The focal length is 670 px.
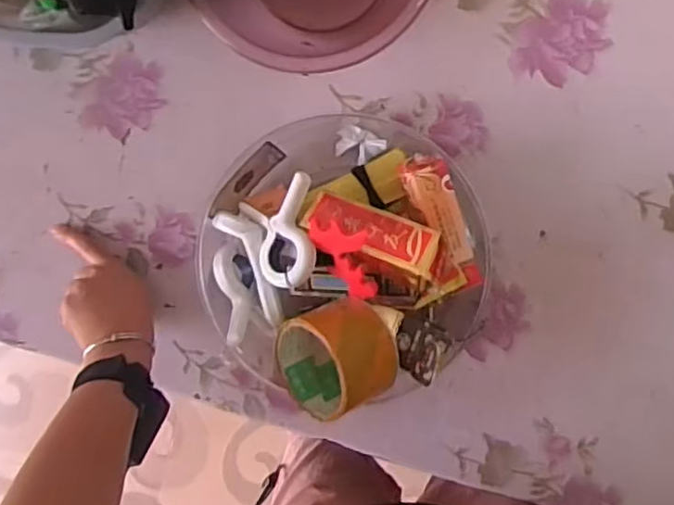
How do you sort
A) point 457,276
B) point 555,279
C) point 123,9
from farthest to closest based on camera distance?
point 555,279
point 457,276
point 123,9

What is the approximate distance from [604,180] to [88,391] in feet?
1.577

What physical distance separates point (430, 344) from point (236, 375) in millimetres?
231

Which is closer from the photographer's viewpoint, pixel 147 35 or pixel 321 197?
pixel 321 197

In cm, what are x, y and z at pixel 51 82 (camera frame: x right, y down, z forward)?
(-28.1, -16.7, 66.3)

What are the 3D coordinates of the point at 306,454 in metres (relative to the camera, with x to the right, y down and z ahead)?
(-0.039, 0.255, 0.843)

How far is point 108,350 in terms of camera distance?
1.947 ft

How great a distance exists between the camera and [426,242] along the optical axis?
54.1cm

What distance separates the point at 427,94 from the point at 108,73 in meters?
0.312

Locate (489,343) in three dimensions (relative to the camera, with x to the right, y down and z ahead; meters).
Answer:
(0.143, 0.085, 0.626)

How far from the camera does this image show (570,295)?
0.617 meters

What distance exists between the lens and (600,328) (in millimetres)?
615

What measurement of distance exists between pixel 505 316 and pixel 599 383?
0.350ft

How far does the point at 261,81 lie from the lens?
0.628 m

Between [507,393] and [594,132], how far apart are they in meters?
0.254

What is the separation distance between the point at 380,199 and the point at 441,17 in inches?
6.98

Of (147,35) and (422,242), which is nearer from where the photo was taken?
(422,242)

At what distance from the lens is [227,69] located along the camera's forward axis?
62.6cm

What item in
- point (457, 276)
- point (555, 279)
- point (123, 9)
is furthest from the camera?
point (555, 279)

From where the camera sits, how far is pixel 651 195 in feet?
1.962

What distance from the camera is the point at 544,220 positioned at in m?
0.613

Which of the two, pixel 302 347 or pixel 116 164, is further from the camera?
pixel 116 164

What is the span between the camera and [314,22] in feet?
2.053
